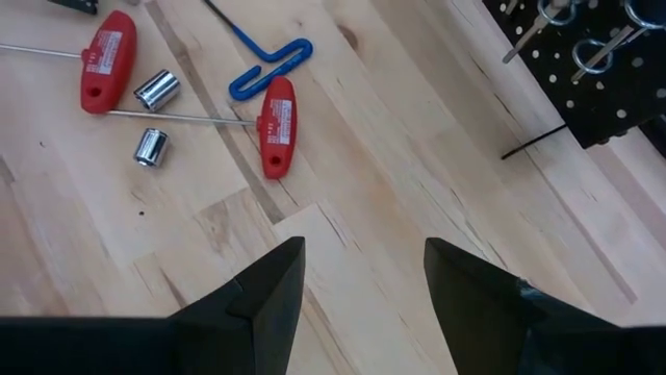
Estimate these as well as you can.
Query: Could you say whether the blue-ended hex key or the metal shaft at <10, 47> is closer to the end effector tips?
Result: Nearer: the blue-ended hex key
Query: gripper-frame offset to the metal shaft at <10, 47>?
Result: Left by 0.220 m, up by 0.065 m and forward by 0.139 m
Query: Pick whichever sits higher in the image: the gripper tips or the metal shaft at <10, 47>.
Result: The metal shaft at <10, 47>
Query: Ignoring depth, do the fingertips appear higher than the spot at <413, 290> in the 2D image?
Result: Yes
